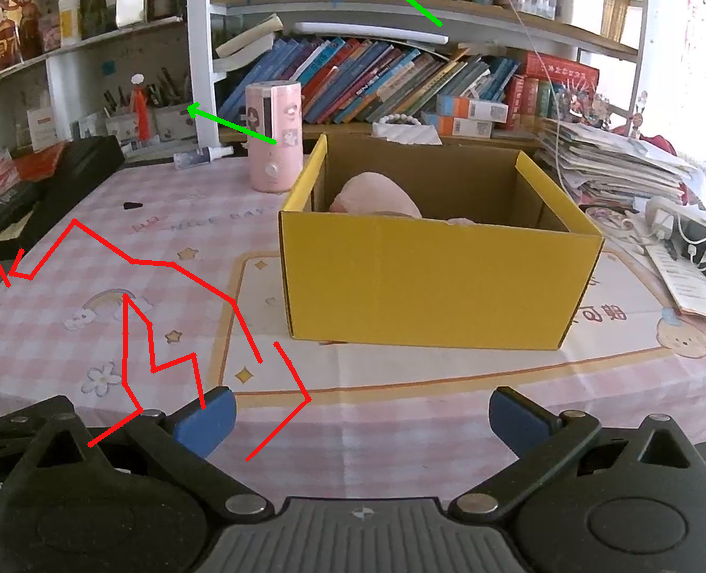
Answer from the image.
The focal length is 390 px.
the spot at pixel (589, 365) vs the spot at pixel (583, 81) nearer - The spot at pixel (589, 365).
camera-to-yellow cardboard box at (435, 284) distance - 28 cm.
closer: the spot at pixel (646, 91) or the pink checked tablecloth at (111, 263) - The pink checked tablecloth at (111, 263).
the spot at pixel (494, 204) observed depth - 45 cm.
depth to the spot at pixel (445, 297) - 28 cm.
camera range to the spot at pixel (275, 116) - 51 cm.
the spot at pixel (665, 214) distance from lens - 49 cm.
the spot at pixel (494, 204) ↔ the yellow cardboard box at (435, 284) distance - 23 cm.
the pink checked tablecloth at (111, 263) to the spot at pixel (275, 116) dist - 29 cm.
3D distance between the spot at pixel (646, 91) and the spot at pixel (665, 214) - 40 cm.
